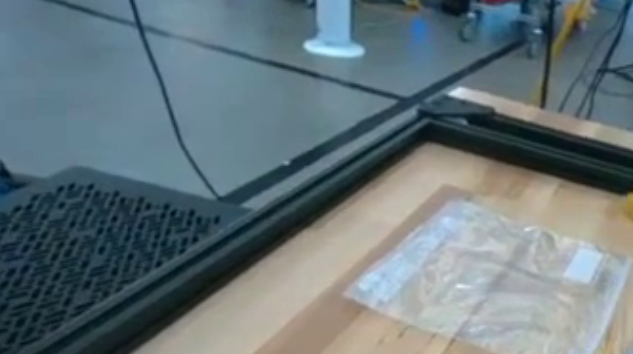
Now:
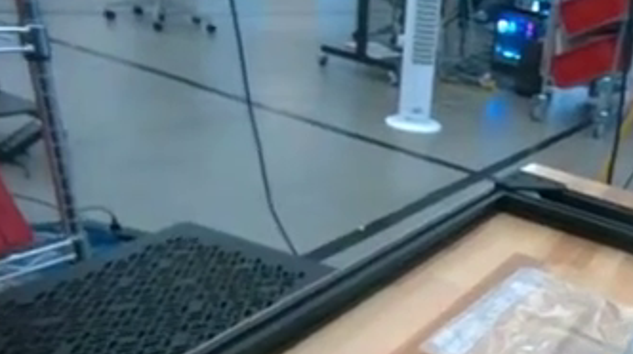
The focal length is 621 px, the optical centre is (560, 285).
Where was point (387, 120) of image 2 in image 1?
[306, 46]
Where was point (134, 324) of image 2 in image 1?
[26, 284]
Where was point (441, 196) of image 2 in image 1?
[370, 127]
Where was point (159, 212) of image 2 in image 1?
[52, 156]
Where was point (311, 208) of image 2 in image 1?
[228, 145]
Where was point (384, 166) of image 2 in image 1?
[305, 96]
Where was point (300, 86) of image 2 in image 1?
[204, 9]
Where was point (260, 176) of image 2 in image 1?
[168, 111]
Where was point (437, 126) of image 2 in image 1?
[360, 50]
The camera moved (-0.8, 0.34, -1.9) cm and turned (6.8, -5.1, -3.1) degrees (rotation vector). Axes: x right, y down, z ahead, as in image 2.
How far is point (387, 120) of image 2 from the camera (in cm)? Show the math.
Match in image 1: (306, 46)
Lens distortion: small
With the camera's turn undone = (306, 46) rotated by (-6.8, 5.1, 3.1) degrees = (387, 122)
Parallax in y = 122 - 120 = 2 px, too small to triangulate
Depth by eye ≈ 332.9 cm
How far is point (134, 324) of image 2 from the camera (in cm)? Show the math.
Match in image 1: (26, 284)
Lens distortion: too large to triangulate
Depth by eye ≈ 60.1 cm
